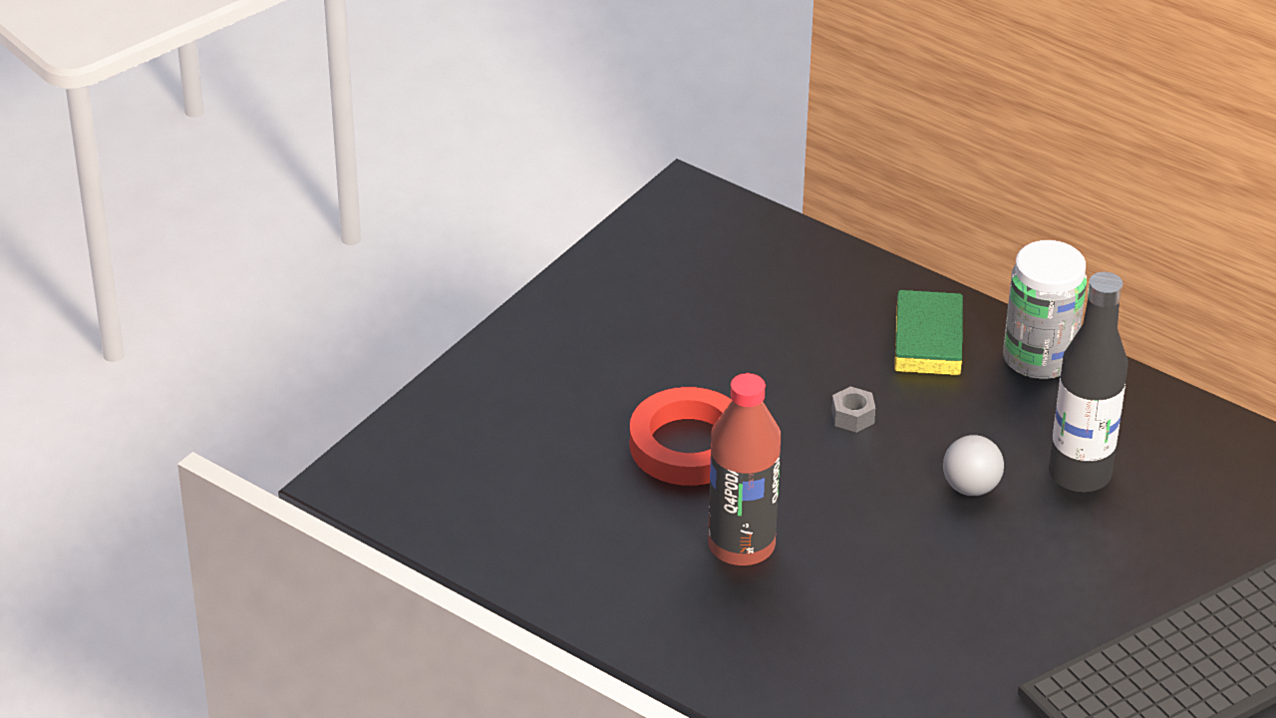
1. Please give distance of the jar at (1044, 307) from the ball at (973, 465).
20 centimeters
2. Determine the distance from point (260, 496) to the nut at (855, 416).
59 centimeters
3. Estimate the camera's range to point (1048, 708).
267 centimeters
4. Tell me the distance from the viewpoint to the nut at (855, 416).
295 centimeters
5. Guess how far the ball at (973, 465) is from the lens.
286 centimeters
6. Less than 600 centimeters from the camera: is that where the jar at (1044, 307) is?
Yes
